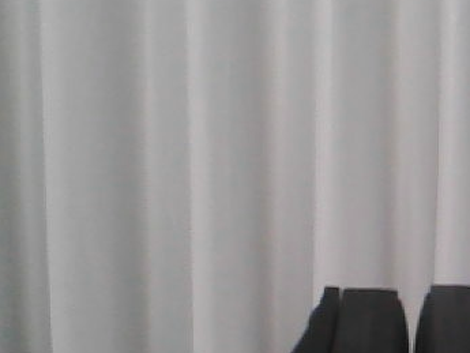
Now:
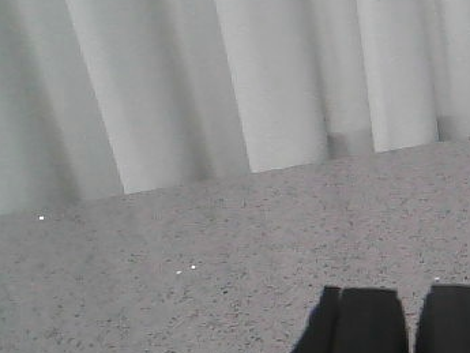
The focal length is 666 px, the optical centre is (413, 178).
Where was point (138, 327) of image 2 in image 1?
out of view
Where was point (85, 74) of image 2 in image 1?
[189, 318]
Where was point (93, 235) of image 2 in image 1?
out of view
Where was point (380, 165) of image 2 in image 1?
out of view
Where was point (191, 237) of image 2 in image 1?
out of view
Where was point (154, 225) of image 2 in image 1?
out of view
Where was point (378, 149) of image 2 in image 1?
out of view
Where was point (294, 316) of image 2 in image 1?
out of view
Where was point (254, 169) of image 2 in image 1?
out of view
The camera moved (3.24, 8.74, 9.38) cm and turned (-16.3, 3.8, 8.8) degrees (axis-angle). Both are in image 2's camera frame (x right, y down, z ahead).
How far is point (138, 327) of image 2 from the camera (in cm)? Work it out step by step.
Same point in image 1: out of view, so can't triangulate
Estimated depth ≈ 47.6 cm
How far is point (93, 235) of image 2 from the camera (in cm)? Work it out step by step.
Same point in image 1: out of view, so can't triangulate
Estimated depth ≈ 62.4 cm
